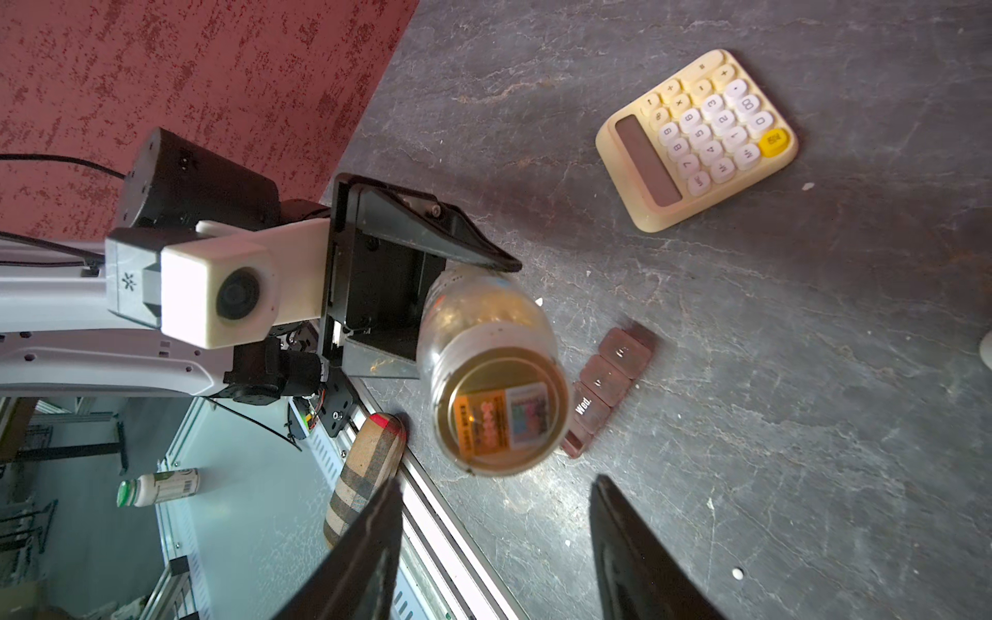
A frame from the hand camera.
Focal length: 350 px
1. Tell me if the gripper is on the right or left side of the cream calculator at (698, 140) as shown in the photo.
left
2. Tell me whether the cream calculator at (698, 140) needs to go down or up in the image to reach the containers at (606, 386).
down
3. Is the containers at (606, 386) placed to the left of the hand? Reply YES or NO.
NO
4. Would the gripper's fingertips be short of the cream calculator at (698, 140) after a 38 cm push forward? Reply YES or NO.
NO
